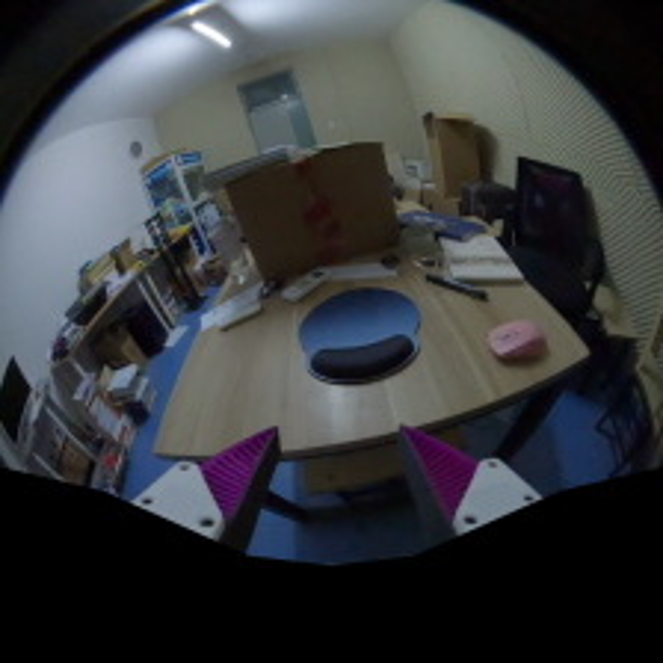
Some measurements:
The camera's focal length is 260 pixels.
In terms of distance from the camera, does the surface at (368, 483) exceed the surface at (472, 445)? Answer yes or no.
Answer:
No
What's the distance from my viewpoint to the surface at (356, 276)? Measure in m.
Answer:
0.624
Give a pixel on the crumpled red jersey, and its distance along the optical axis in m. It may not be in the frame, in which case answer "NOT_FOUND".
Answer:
NOT_FOUND
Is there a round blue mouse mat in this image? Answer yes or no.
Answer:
Yes
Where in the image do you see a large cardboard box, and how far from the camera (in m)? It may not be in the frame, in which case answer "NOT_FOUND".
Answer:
(309, 208), 0.604 metres
